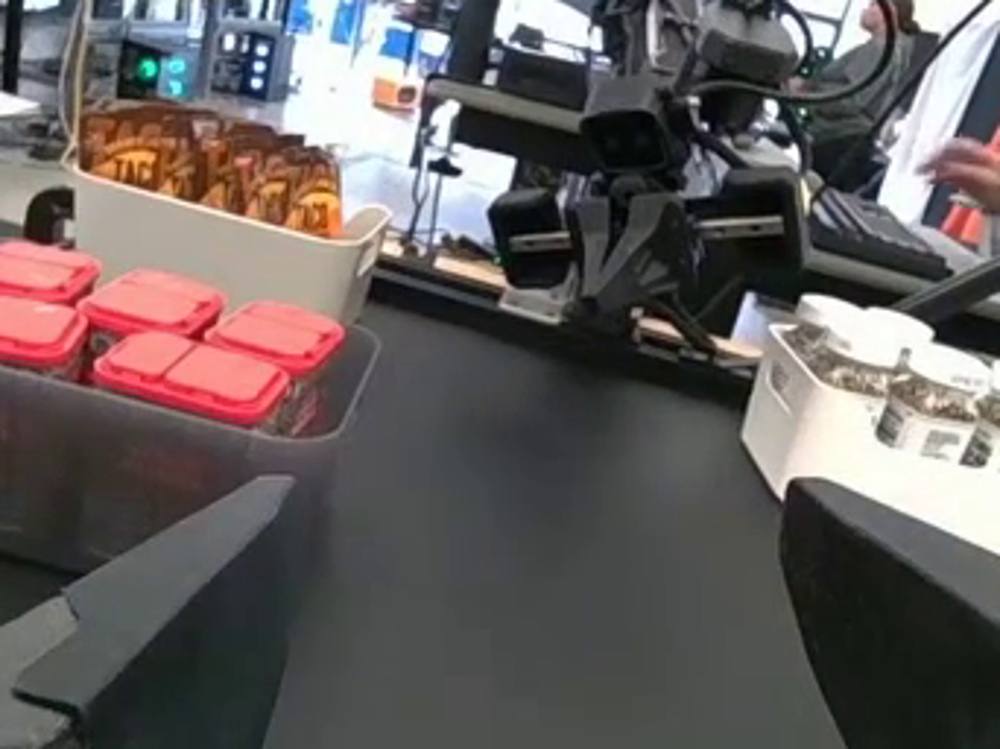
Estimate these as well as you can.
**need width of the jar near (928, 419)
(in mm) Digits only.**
53

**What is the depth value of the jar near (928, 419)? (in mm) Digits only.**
558

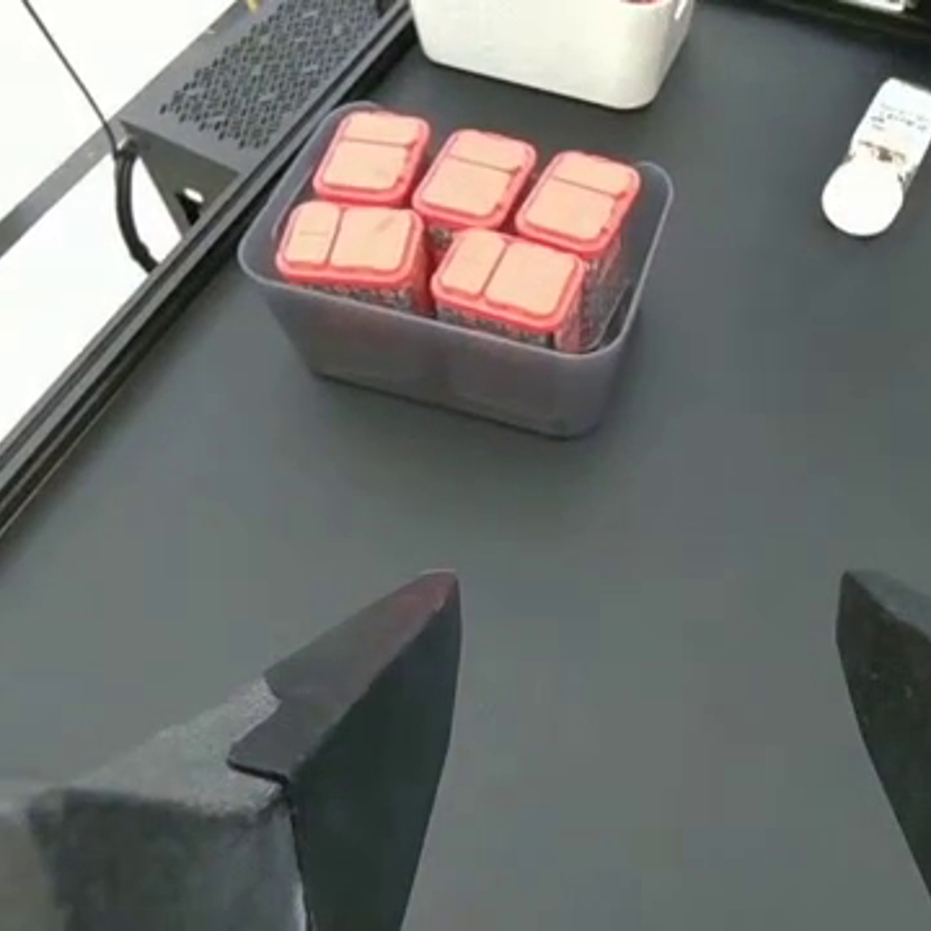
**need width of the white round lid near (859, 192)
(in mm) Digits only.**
47

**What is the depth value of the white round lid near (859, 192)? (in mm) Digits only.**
520

